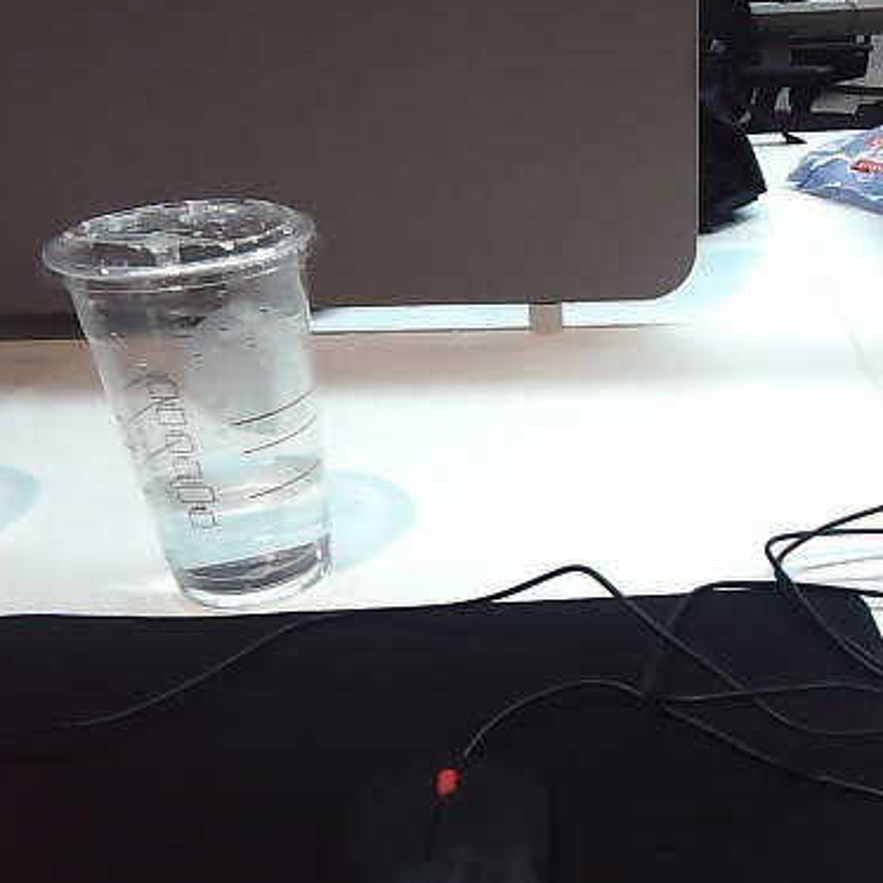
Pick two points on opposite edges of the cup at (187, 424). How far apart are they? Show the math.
Real size ~ 15.7 cm
Endpoints: (176, 203), (196, 599)
Size in the image = sqrt((196 - 176)**2 + (599 - 203)**2) = 397 px
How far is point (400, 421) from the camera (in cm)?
59.4
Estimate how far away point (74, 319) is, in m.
0.73
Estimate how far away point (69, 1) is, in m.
0.61
